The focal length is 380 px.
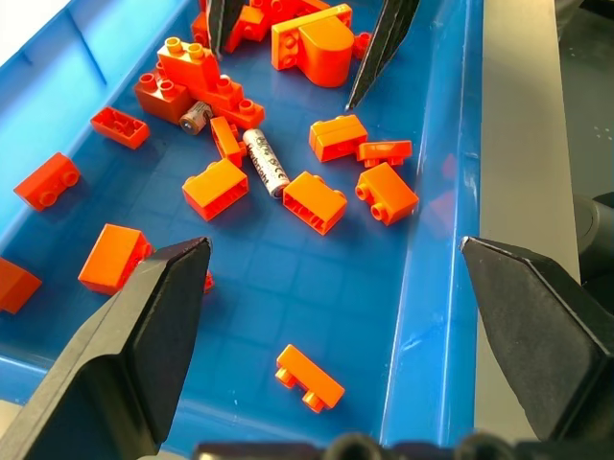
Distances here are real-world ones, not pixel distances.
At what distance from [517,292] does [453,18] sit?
0.778ft

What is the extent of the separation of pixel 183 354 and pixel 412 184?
0.563 ft

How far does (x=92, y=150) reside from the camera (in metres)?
0.21

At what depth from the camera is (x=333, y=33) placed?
0.24 metres

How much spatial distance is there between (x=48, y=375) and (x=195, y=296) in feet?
0.11

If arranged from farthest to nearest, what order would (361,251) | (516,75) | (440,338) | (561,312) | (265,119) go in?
(516,75), (265,119), (361,251), (440,338), (561,312)

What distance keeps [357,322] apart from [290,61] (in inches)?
6.97

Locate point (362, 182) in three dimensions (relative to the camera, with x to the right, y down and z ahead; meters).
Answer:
(0.029, -0.027, 0.205)

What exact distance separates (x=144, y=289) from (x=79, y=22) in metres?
0.20

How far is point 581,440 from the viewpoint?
0.202 ft

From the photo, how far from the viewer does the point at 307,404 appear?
15.5cm

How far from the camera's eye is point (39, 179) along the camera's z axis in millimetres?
185

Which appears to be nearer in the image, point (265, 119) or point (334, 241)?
point (334, 241)

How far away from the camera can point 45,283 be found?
175 millimetres

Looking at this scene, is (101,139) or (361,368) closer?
(361,368)

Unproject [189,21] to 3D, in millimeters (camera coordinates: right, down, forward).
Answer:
(-86, -155, 273)

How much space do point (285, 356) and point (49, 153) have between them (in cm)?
16.3

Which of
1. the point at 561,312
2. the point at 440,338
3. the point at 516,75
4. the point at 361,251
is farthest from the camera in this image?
the point at 516,75

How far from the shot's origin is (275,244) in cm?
19.4

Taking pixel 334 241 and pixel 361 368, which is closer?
pixel 361 368

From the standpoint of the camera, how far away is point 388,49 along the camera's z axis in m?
0.17

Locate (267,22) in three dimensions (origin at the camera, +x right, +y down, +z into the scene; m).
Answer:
(-0.029, -0.150, 0.267)

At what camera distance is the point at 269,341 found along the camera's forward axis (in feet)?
0.56
